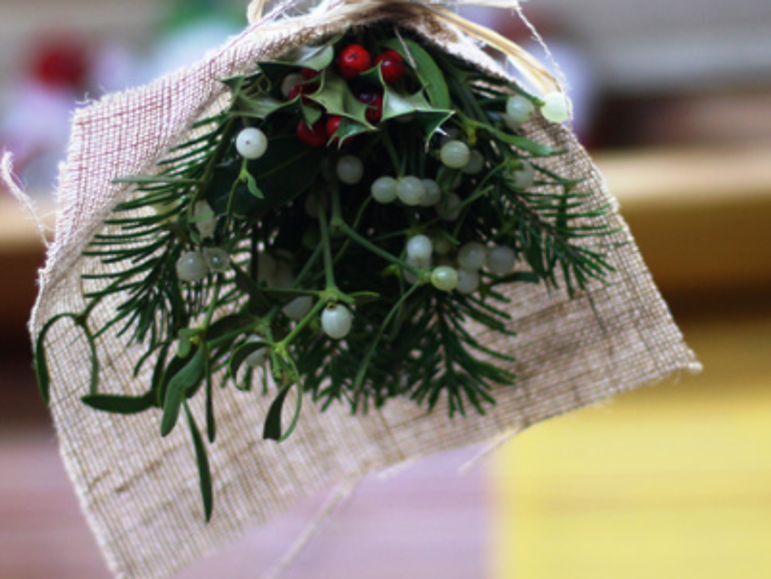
The direct distance between the yellow ribbon located at (425,2) and the mistletoe sprig located at (333,241) works out to 97 millimeters.
The red berry cluster located at (364,95) is at a depth of 625 millimeters.
Along the camera's viewing axis, the mistletoe sprig located at (333,241) is 647 millimeters out.
From the viewpoint of this photo, the yellow ribbon located at (425,2) is 649 millimeters away.
